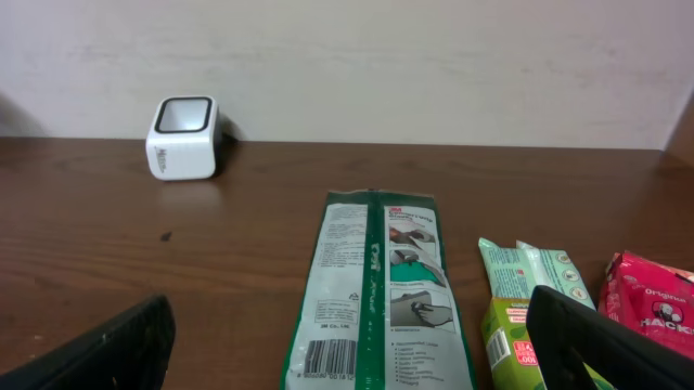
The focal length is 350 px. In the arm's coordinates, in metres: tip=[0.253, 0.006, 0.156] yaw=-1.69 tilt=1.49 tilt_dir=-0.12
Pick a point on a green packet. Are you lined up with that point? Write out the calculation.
Green packet: at (378, 293)
Spot straight below the gripper: below the image
Error right in the image ≈ 0.028 m
Error up in the image ≈ 0.154 m
Image right, in the arm's axes = (cos(yaw), sin(yaw)) = (cos(-1.69), sin(-1.69)) = (-0.119, -0.993)
Image up, in the arm's axes = (-sin(yaw), cos(yaw)) = (0.993, -0.119)
Move = error right * image right + error up * image up = 0.028 * (-0.119, -0.993) + 0.154 * (0.993, -0.119) = (0.150, -0.046) m
Goal = tip + move = (0.253, 0.006) + (0.150, -0.046) = (0.403, -0.040) m
Length of the move = sqrt(0.150^2 + (-0.046)^2) = 0.157 m
Lined up (within 0.02 m)? 0.157 >= 0.02, so no
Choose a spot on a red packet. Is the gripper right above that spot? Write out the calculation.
Red packet: at (651, 293)
Spot straight below the gripper: below the image
Error right in the image ≈ 0.244 m
Error up in the image ≈ 0.141 m
Image right, in the arm's axes = (cos(yaw), sin(yaw)) = (cos(-1.69), sin(-1.69)) = (-0.119, -0.993)
Image up, in the arm's axes = (-sin(yaw), cos(yaw)) = (0.993, -0.119)
Move = error right * image right + error up * image up = 0.244 * (-0.119, -0.993) + 0.141 * (0.993, -0.119) = (0.111, -0.259) m
Goal = tip + move = (0.253, 0.006) + (0.111, -0.259) = (0.364, -0.253) m
Length of the move = sqrt(0.111^2 + (-0.259)^2) = 0.282 m
Lined up (within 0.02 m)? 0.282 >= 0.02, so no
